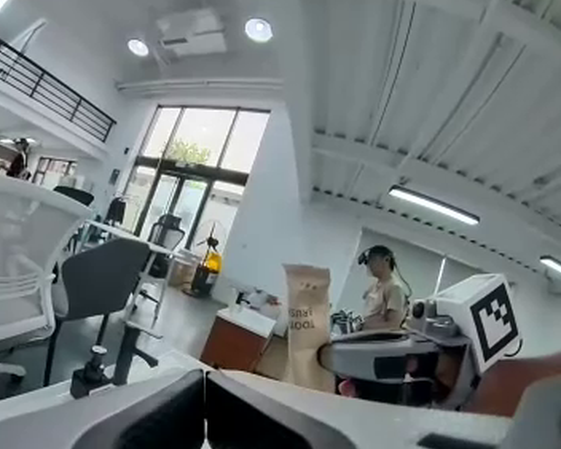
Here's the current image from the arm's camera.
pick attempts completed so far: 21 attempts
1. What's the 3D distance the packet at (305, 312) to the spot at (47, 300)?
Approx. 0.91 meters.
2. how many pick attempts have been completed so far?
21 pick attempts have been completed so far.
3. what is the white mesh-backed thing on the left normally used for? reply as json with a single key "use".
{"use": "sitting on"}
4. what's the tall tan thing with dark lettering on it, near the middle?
it looks like a brown paper bag or packet with printed text.
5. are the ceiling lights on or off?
they're on
